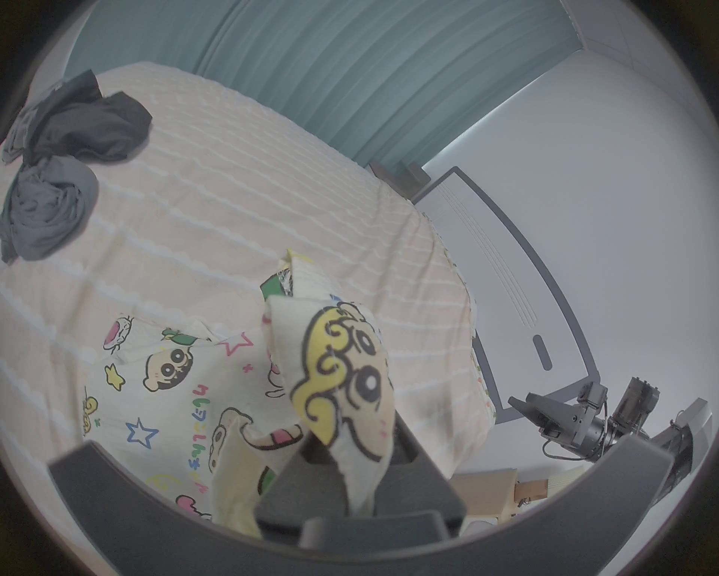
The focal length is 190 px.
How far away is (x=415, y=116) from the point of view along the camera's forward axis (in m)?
1.104

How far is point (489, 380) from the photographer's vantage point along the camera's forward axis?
707 mm

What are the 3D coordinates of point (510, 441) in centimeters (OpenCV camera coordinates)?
(64.9, 65.5, 55.6)

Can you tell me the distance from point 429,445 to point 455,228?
3.583 feet

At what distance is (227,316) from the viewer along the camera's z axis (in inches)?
8.57

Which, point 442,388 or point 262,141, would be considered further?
point 262,141

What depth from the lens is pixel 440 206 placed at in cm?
118.0

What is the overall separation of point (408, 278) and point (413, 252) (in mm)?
136

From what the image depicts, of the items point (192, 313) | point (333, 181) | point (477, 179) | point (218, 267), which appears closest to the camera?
point (192, 313)

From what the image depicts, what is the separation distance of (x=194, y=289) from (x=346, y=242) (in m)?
0.368

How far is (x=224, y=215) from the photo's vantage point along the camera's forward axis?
282 mm

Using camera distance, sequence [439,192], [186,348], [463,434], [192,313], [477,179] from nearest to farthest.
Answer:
[186,348]
[192,313]
[463,434]
[477,179]
[439,192]

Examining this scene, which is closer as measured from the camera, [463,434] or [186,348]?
[186,348]

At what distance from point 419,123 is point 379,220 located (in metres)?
1.147

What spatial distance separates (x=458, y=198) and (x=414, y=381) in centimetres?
115.6

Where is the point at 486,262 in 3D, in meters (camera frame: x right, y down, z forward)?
(0.645, -0.129, 0.870)

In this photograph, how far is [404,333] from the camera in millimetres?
462

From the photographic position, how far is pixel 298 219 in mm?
415

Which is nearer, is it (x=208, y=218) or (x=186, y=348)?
(x=186, y=348)

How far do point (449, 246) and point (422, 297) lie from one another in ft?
2.111

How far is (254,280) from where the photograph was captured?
10.66 inches

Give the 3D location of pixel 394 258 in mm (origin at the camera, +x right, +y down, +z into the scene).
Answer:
(105, -86, 561)

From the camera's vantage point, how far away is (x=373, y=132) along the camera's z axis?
3.877 ft
